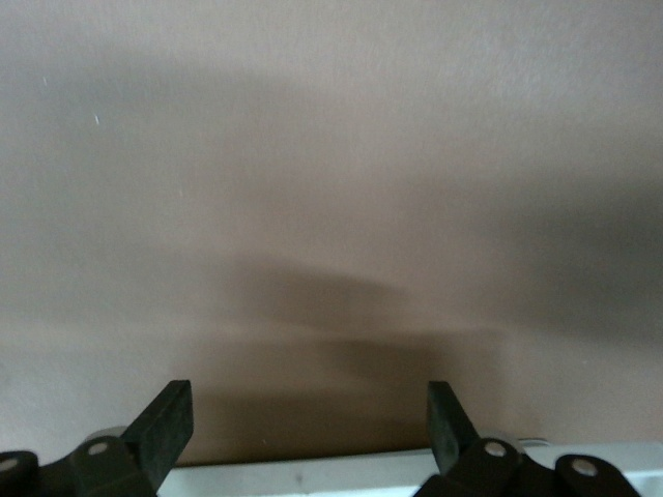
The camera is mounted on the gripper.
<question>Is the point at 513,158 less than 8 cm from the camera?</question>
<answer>no</answer>
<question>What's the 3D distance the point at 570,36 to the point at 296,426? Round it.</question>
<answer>0.24 m or so.</answer>
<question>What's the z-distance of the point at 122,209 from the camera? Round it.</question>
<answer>The depth is 0.19 m.</answer>
